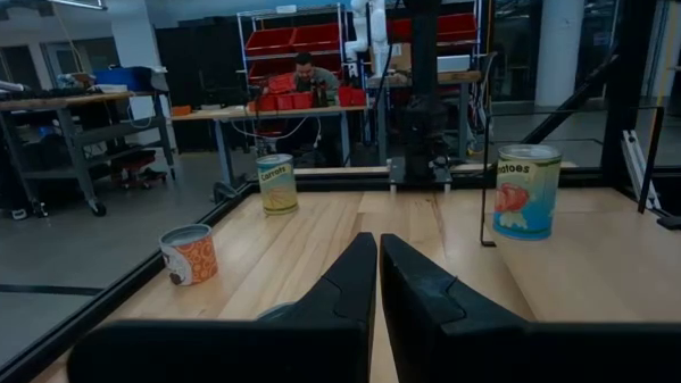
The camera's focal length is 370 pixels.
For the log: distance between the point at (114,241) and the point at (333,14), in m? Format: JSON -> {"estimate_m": 2.99}
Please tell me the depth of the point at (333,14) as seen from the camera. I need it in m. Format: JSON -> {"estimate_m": 3.84}
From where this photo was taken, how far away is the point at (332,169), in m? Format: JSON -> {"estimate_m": 0.92}
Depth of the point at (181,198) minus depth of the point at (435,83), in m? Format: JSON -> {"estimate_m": 3.26}
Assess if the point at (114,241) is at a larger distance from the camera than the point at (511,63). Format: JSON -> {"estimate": false}
